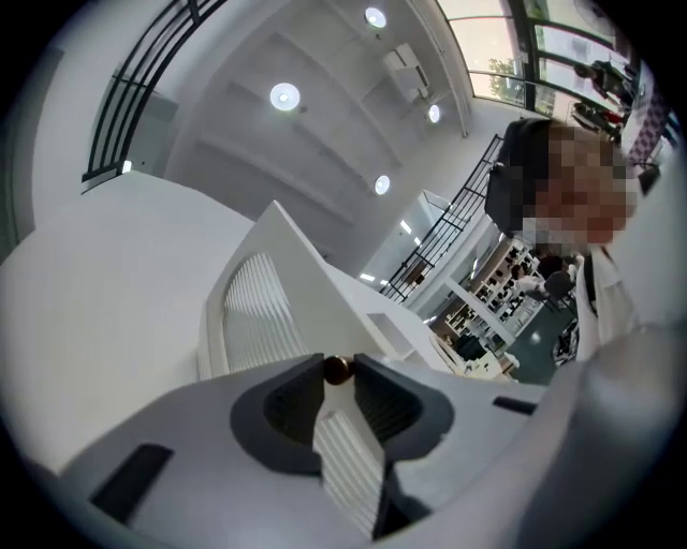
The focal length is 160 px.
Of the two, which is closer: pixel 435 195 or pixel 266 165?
pixel 266 165

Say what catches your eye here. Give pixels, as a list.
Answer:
- small brown knob (338, 372)

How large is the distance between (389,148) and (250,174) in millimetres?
4550

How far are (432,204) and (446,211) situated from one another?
3.869 feet

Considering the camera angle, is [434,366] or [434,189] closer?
[434,366]

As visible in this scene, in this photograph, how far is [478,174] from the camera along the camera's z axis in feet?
12.549

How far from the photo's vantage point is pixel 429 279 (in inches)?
174.60

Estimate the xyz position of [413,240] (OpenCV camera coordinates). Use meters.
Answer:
(3.294, -1.591, 7.040)

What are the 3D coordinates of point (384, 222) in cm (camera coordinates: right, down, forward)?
(179.2, -222.8, 654.2)

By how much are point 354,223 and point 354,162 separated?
2.299m

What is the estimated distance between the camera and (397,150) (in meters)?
4.859

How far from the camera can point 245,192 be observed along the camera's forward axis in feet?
12.459

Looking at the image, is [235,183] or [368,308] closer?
[368,308]

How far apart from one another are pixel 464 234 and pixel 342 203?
4027 mm

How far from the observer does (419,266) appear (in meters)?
5.222

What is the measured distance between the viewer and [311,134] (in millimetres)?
3546

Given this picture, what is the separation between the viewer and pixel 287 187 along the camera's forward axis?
4299 millimetres

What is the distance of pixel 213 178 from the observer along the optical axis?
10.170 ft
